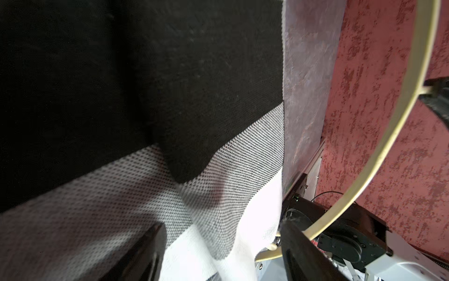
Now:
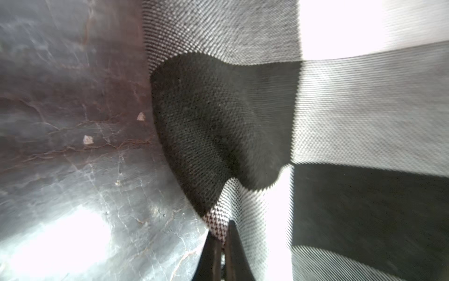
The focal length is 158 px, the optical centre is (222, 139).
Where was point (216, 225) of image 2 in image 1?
moved
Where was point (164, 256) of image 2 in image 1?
out of view
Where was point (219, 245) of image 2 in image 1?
on the gripper
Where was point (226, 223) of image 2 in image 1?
moved
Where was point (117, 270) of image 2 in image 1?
out of view
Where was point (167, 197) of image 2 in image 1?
out of view
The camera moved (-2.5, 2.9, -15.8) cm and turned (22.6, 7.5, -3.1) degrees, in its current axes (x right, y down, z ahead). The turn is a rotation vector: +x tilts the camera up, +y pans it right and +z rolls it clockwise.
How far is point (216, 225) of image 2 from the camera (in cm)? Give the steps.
Match in image 1: it moved, so can't triangulate
Estimated depth ≈ 8.1 cm
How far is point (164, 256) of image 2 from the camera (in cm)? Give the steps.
Match in image 1: out of view, so can't triangulate
Estimated depth ≈ 18.8 cm
